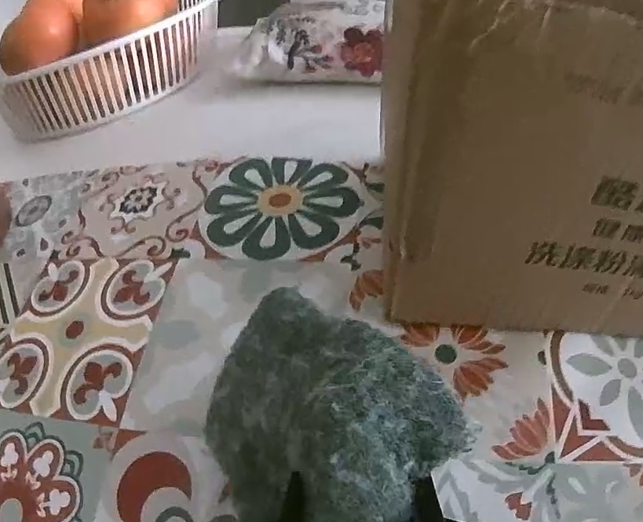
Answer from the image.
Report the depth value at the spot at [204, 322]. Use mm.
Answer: 225mm.
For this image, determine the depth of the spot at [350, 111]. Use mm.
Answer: 360mm.
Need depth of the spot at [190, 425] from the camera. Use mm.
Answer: 188mm.
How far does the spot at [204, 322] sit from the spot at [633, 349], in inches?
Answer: 8.4in.
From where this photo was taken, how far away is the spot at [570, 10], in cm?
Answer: 10.4cm.
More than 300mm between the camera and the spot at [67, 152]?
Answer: Yes.
